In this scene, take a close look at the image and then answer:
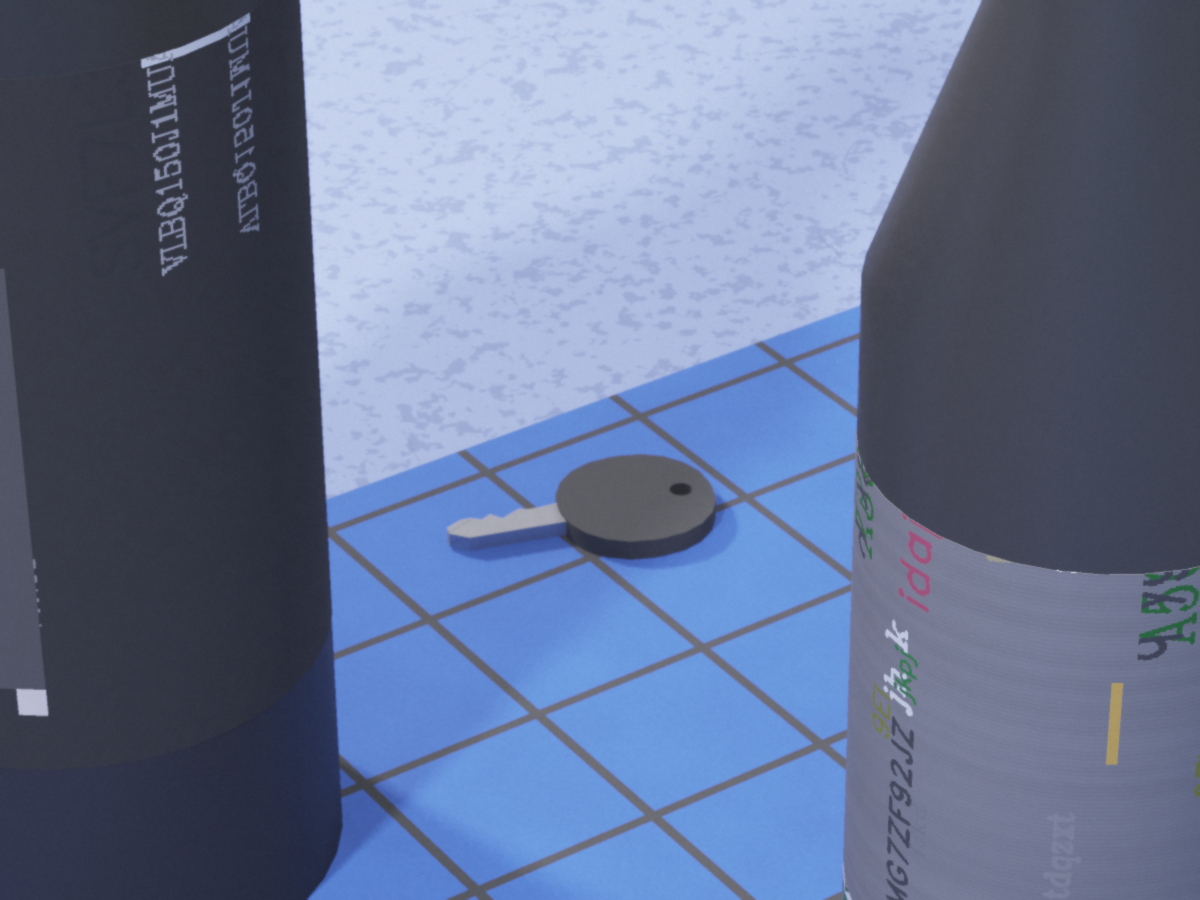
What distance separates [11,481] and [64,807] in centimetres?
5.6

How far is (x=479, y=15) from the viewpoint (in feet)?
2.89

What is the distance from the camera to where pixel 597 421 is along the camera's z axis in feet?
2.43

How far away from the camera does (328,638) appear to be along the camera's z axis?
61.5cm

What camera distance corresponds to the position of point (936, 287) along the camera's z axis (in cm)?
48.8

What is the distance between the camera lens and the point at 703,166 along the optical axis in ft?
2.70

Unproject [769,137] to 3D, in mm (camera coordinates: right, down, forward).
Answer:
(34, -63, 834)

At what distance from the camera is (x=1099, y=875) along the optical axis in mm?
516

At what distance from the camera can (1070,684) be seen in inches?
19.73

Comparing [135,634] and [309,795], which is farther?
[309,795]

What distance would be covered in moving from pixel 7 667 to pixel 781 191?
279 millimetres

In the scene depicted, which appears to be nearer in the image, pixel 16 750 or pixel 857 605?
pixel 857 605

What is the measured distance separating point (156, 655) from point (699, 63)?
0.32 metres

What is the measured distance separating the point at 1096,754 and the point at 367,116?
0.37 meters

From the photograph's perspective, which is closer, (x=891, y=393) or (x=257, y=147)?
(x=891, y=393)

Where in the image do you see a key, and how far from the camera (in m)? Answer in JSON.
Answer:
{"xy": [609, 511], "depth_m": 0.708}

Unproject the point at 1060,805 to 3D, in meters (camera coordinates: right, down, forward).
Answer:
(0.057, 0.044, 0.511)

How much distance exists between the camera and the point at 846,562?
0.70 m
